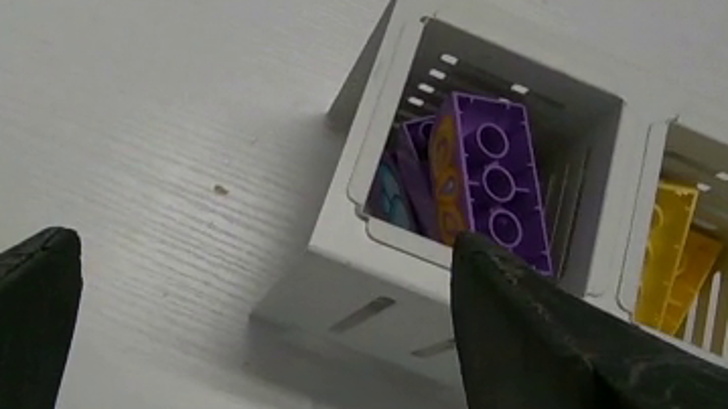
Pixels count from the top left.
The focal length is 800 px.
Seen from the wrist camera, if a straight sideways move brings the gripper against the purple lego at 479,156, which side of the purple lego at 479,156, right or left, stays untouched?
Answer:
Right.
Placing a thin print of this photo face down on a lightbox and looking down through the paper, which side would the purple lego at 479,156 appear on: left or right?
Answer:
Left.
